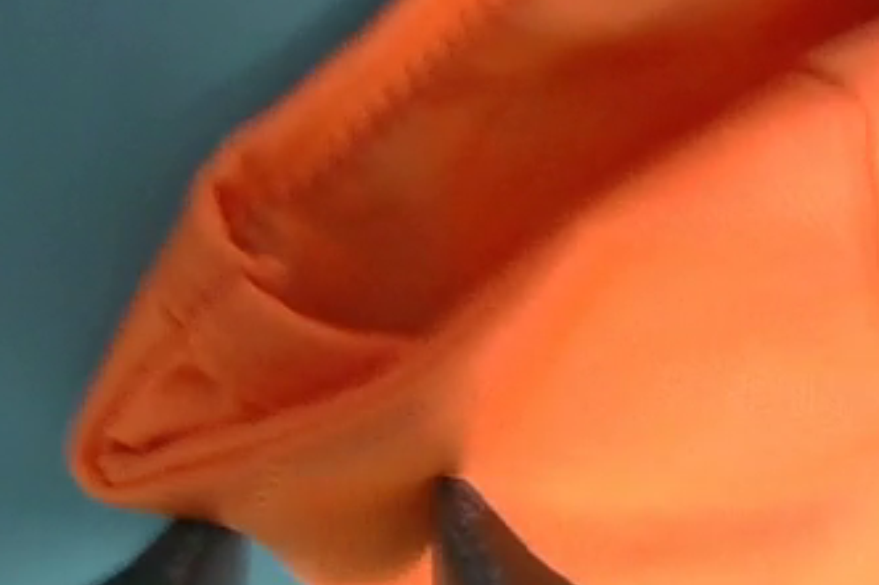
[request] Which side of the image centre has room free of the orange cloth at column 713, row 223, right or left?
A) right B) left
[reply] B
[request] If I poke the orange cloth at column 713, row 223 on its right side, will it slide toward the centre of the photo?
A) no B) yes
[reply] B
